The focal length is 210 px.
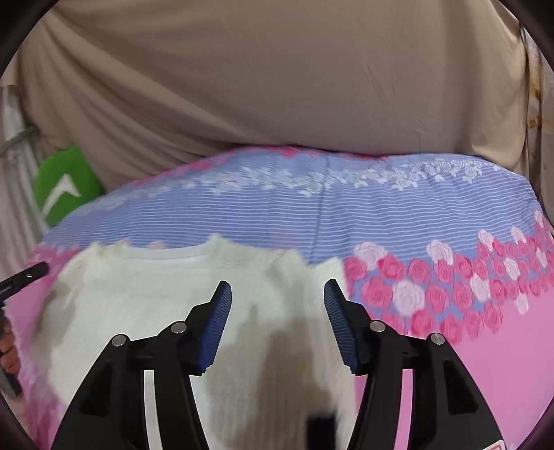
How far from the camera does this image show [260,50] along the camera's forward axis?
23.9cm

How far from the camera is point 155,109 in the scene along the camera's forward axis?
1.132 feet

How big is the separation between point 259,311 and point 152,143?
0.482m

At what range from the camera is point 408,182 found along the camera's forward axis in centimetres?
28.4

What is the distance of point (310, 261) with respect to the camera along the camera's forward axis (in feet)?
0.776

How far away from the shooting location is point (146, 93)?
0.303 metres

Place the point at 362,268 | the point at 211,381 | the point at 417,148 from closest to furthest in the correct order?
the point at 211,381 < the point at 362,268 < the point at 417,148

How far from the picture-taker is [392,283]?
7.56 inches

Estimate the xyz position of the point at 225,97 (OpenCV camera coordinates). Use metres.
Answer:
(-0.089, -0.235, 0.314)

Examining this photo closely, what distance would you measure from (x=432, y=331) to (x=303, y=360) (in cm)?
12.8

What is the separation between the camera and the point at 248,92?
30.3 centimetres

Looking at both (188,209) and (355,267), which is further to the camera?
(188,209)

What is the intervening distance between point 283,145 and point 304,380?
40.3 centimetres

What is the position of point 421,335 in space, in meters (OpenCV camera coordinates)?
(0.134, 0.094, 0.150)

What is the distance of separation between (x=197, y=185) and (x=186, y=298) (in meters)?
0.219

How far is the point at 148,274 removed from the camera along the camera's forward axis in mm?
236

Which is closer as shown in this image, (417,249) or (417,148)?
(417,249)

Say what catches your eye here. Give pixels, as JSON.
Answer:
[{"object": "green cushion", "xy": [66, 187]}]
